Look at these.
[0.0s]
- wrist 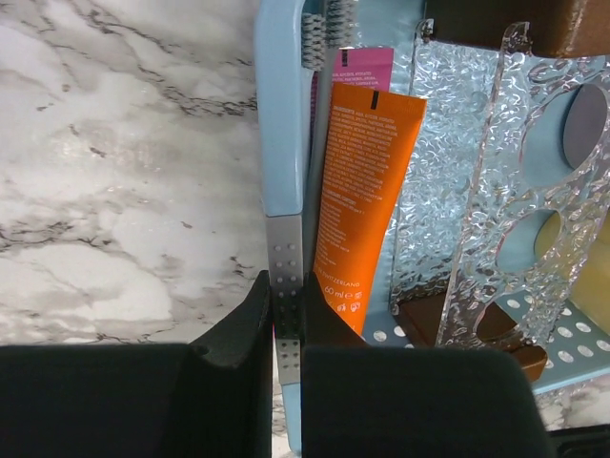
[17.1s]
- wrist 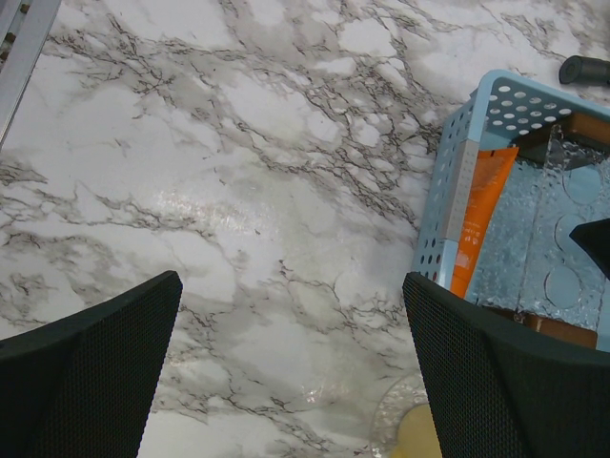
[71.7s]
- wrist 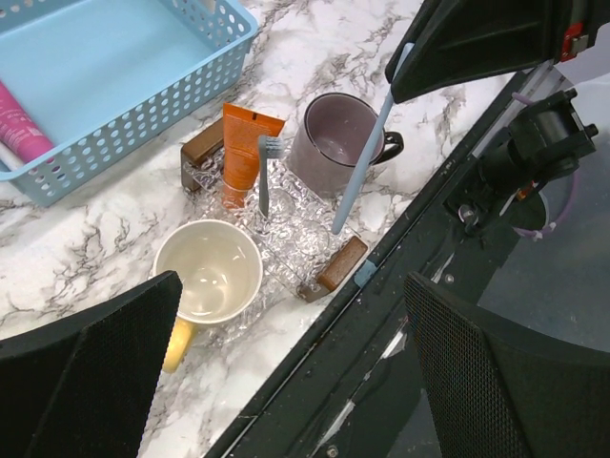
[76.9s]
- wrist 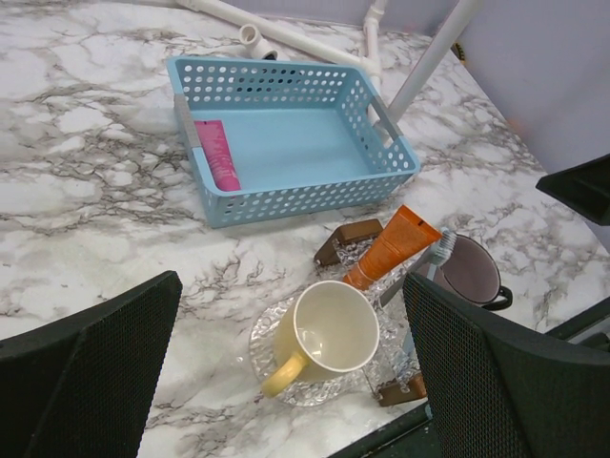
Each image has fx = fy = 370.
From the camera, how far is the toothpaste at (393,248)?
Looks like 370 millimeters.
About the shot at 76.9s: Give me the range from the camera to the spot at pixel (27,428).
Around 70 millimeters.
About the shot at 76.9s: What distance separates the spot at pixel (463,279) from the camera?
Roughly 489 millimeters.
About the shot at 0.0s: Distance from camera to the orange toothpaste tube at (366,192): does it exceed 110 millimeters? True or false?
true
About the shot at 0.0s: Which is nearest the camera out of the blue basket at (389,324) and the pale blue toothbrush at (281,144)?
Looks like the pale blue toothbrush.
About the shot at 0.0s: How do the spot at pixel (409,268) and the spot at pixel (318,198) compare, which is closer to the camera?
Looks like the spot at pixel (318,198).
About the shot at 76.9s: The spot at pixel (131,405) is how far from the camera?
The spot at pixel (131,405) sits about 109 millimeters away.
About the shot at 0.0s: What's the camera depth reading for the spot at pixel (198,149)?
180 millimeters from the camera.
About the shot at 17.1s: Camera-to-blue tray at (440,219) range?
305 millimeters or so.
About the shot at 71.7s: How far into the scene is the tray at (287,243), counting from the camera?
418 millimeters, roughly.
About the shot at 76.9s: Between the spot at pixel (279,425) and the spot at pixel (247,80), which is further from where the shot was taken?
The spot at pixel (247,80) is further.
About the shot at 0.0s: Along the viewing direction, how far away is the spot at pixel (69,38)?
It's about 145 millimeters away.
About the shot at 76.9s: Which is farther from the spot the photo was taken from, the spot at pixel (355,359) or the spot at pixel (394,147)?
The spot at pixel (394,147), I'd say.
